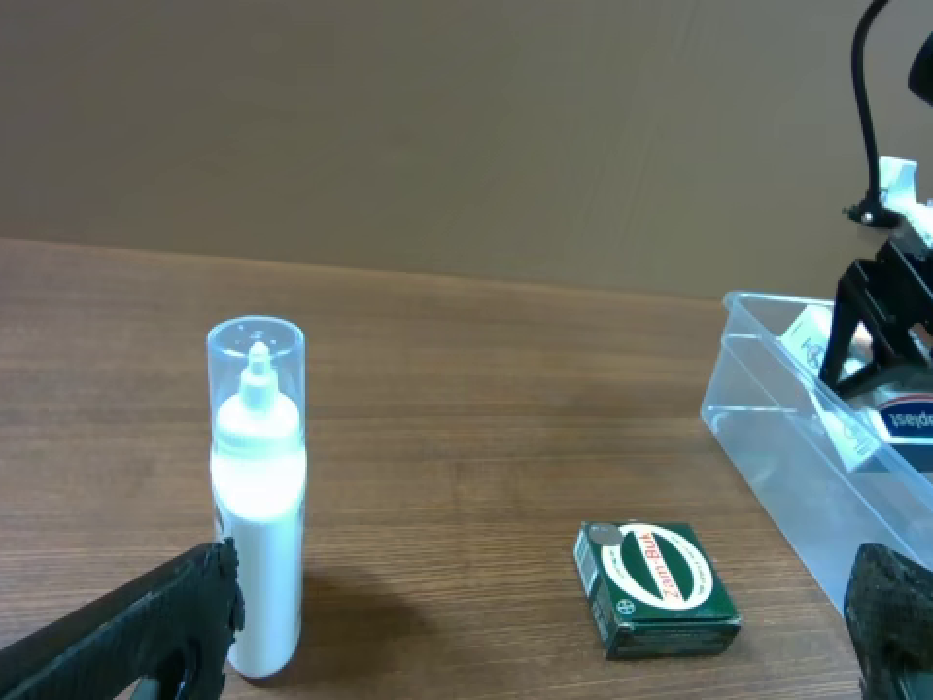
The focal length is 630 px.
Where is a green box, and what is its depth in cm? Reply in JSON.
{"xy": [659, 603], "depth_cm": 28.7}
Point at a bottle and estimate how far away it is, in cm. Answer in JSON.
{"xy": [259, 459], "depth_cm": 19.9}
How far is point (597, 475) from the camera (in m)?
0.402
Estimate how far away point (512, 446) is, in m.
0.411
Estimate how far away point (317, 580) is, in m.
0.293
